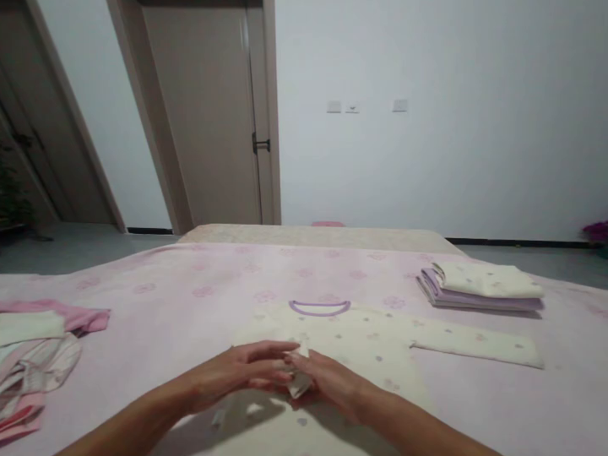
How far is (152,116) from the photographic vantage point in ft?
6.02

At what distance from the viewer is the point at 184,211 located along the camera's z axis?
86.40 inches

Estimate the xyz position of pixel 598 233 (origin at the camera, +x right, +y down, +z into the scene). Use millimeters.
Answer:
(2261, 57, 1981)

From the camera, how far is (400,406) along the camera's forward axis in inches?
9.63

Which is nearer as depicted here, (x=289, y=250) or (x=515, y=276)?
(x=515, y=276)

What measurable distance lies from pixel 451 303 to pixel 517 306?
130 mm

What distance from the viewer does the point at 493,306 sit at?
20.86 inches

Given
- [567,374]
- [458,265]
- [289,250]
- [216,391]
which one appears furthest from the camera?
[289,250]

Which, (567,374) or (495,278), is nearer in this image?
(567,374)

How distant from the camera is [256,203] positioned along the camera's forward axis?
2242mm

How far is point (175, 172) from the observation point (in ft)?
6.69

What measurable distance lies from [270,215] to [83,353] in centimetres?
186.2

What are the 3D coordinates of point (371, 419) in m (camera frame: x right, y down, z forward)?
(0.069, 0.262, 0.248)

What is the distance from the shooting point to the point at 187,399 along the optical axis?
0.26m

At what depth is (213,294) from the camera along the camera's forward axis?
0.60m

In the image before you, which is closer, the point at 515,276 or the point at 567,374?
the point at 567,374

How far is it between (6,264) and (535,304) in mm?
2479

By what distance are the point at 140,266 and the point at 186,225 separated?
1.63 meters

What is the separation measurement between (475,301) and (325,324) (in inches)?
12.71

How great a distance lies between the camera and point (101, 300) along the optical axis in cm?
58.4

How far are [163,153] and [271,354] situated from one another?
2073 millimetres

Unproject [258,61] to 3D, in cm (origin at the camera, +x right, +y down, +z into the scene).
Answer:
(-28.0, -135.1, 176.0)

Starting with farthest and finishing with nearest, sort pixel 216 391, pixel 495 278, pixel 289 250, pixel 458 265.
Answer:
pixel 289 250 > pixel 458 265 > pixel 495 278 > pixel 216 391
